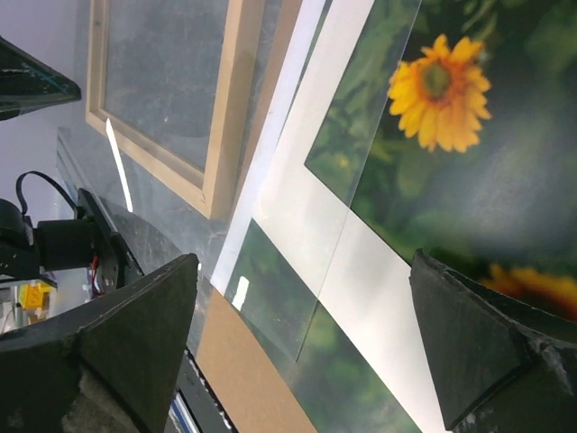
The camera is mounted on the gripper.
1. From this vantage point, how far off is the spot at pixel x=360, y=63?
about 6.6 inches
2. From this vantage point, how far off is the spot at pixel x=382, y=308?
about 6.5 inches
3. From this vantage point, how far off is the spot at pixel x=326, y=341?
about 7.6 inches
